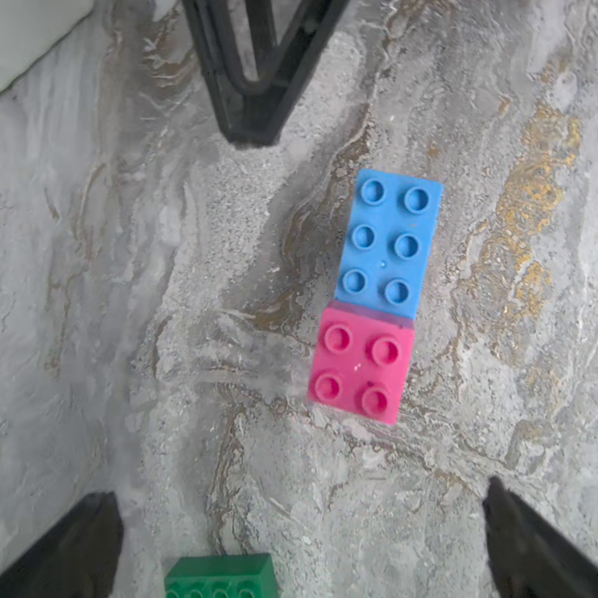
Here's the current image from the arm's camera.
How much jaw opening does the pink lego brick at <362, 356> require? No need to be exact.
31 millimeters

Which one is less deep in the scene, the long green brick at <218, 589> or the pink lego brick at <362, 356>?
The pink lego brick

